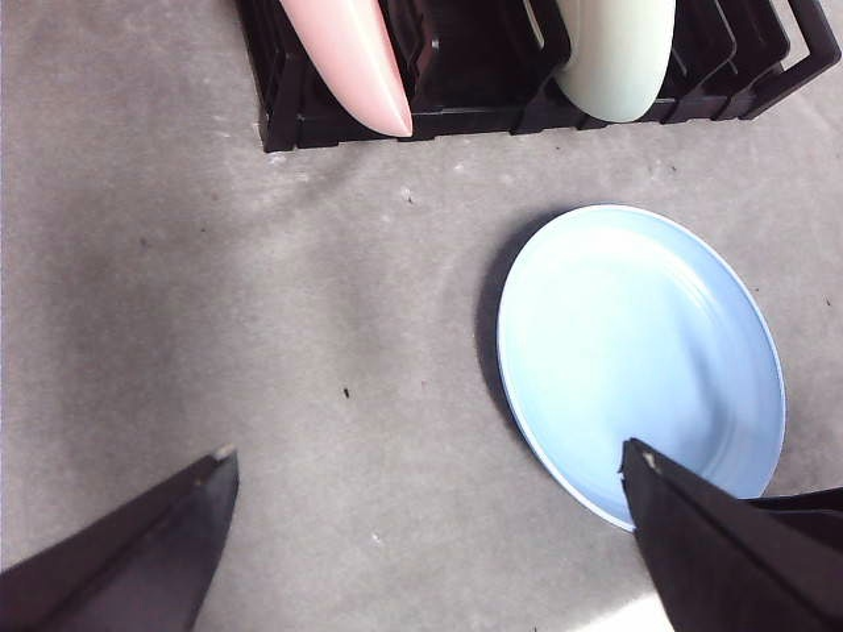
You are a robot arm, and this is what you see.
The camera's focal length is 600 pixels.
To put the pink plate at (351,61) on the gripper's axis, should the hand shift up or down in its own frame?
In the gripper's own frame, the vertical direction toward the pink plate at (351,61) is up.
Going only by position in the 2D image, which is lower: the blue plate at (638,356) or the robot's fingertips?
The robot's fingertips are lower in the 2D image.
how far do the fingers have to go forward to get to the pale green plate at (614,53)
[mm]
213 mm.
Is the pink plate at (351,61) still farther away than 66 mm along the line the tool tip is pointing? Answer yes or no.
yes
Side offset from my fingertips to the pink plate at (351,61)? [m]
It's 0.033 m to the left.
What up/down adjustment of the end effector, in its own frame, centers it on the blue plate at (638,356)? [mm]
The gripper's vertical error to the blue plate at (638,356), expressed in its own frame, is 89 mm down.
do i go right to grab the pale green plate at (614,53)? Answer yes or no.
yes
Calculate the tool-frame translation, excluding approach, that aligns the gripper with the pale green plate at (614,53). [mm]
Shift 88 mm to the right and 89 mm up.
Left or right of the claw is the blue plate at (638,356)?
Right, judging by the image.
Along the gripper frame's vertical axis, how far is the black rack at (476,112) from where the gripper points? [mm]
For the arm to point straight at the black rack at (476,112), its up/down shift in the gripper's own frame is 60 mm up.
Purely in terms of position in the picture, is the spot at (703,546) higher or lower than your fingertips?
In the picture, the spot at (703,546) appears lower than the fingertips.
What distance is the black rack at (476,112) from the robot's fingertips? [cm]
That's about 29.0 cm.
